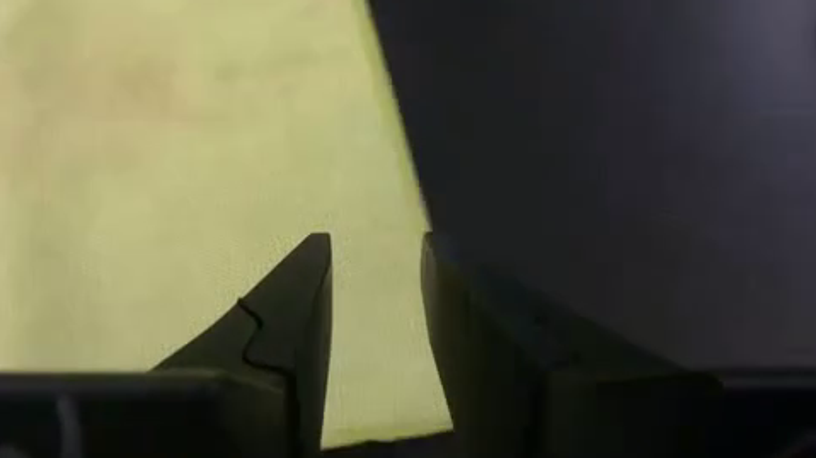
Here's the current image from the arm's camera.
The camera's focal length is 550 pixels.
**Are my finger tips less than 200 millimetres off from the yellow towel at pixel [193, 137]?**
Yes

